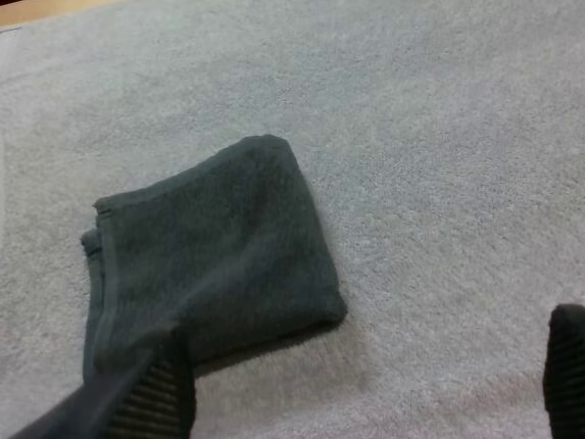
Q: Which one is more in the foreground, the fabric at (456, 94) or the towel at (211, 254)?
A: The towel.
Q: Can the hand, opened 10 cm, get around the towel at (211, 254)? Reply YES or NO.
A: NO.
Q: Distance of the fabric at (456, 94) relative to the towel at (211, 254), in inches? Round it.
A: Roughly 9 in.
